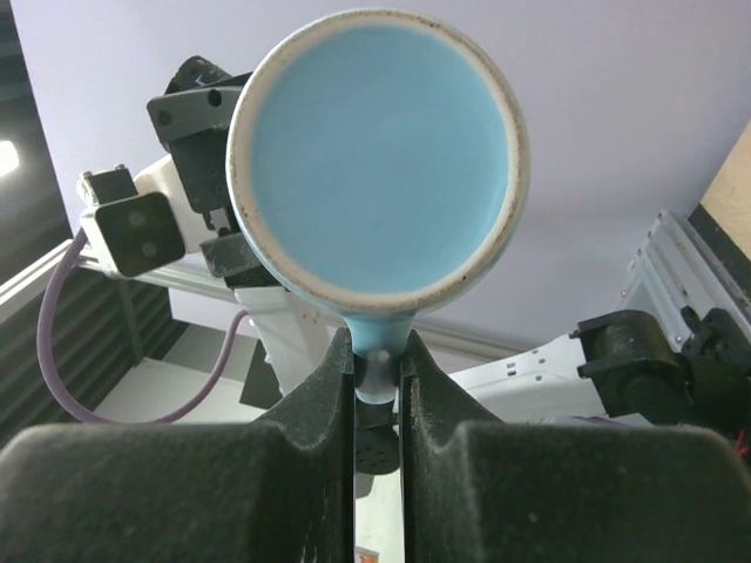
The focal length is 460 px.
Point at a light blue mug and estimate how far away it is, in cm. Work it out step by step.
Location: (379, 151)
Edge pixels: (269, 54), (486, 271)
Size in pixels = sqrt((486 - 269)^2 + (271 - 54)^2) = 307 px
Real size: about 6.2 cm
Depth = focal length * real size / size in pixels = 460 * 6.2 / 307 = 9.3 cm
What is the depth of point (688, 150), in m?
0.56
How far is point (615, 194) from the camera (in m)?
0.61
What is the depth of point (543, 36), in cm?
51.8
